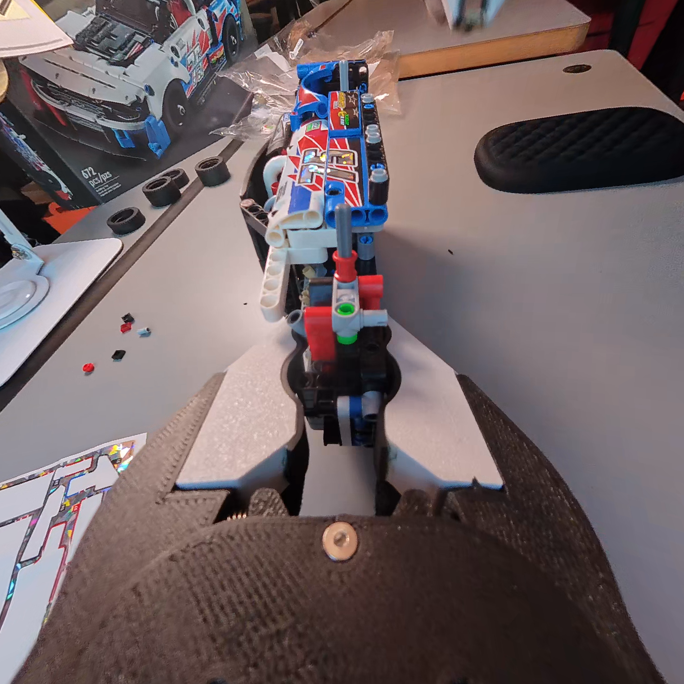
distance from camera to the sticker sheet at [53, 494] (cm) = 18.2
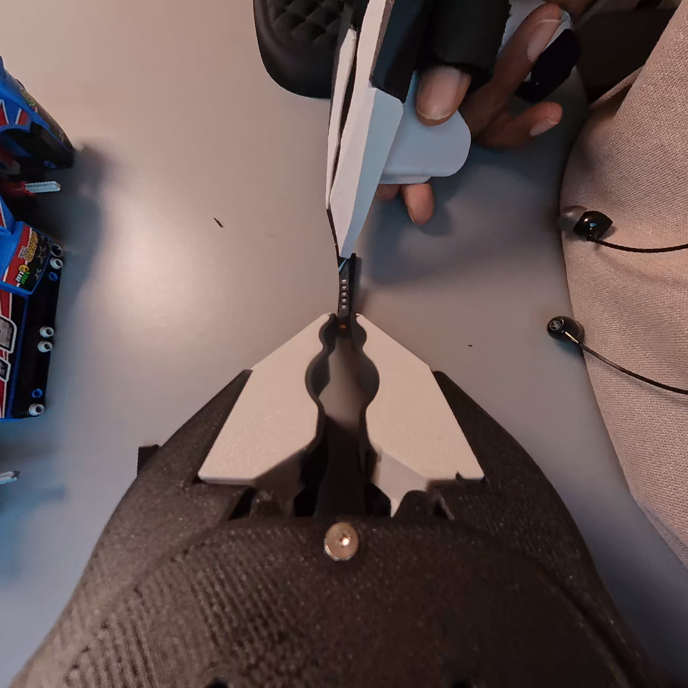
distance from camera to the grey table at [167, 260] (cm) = 16.7
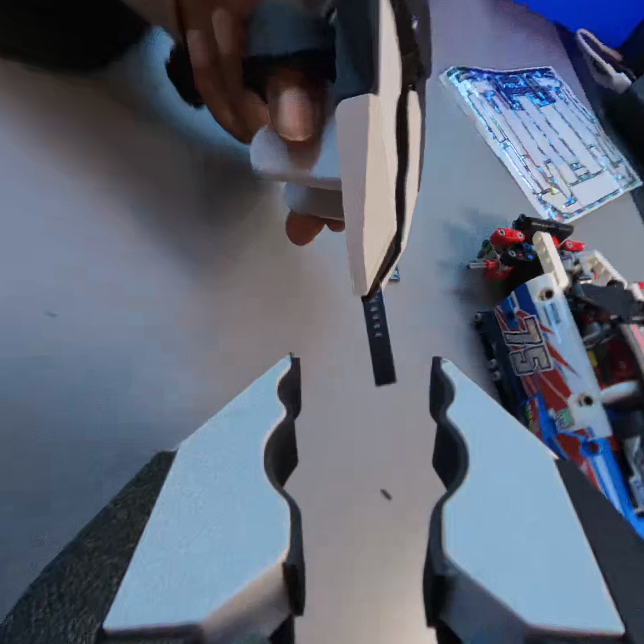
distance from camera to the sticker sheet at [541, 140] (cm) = 42.7
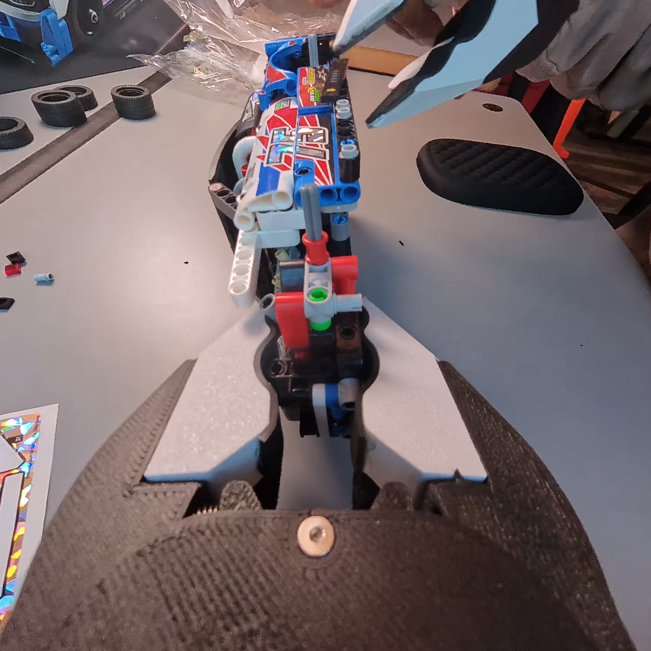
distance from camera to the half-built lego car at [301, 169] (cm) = 11.3
